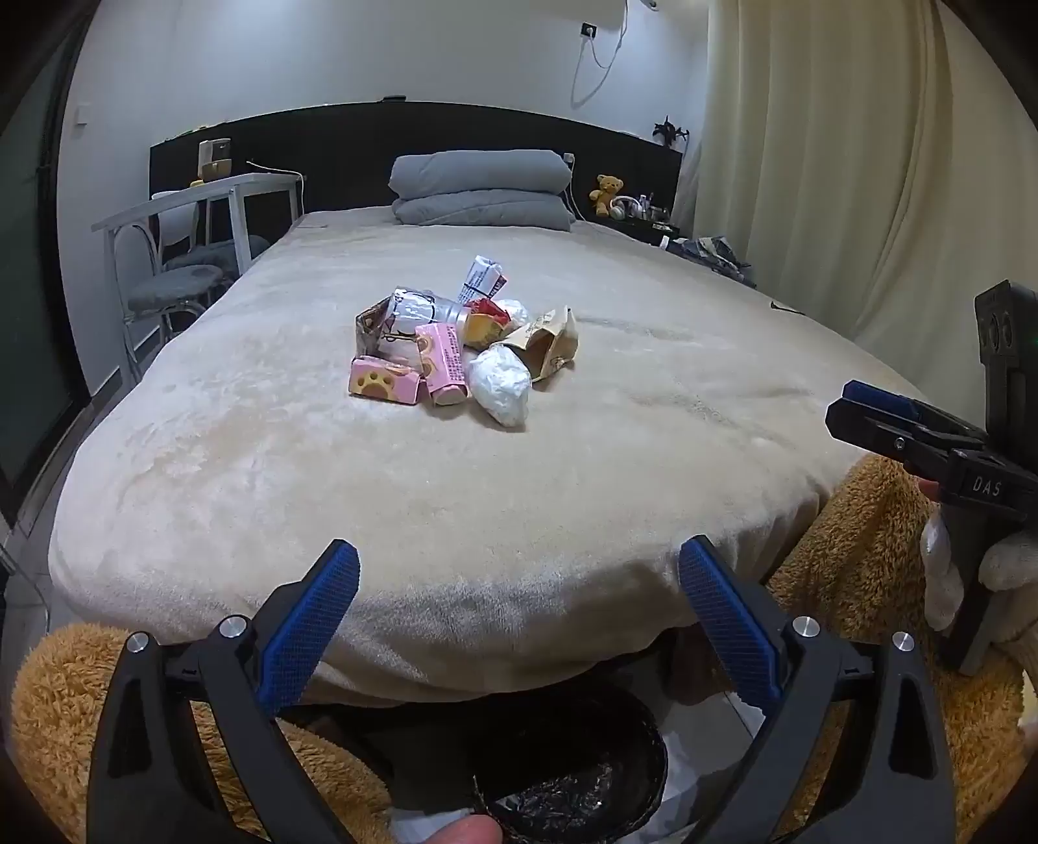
the pink packet @ (438, 341) grip opening (m) ... 0.03
the pink packet @ (438, 341) distance from viewpoint (m) ... 0.30
